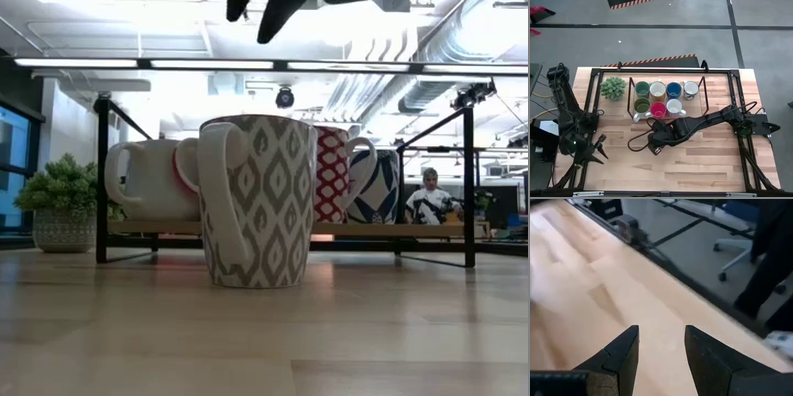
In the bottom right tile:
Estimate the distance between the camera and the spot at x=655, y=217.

About 2.14 m.

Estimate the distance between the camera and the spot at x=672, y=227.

About 1.97 m.

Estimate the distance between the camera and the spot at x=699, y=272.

About 1.50 m.

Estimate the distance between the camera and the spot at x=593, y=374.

About 0.04 m.

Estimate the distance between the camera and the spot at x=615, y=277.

About 0.34 m.

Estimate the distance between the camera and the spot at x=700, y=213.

About 2.11 m.

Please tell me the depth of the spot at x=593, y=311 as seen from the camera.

About 0.29 m.

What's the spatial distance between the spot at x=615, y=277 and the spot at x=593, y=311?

About 0.08 m.

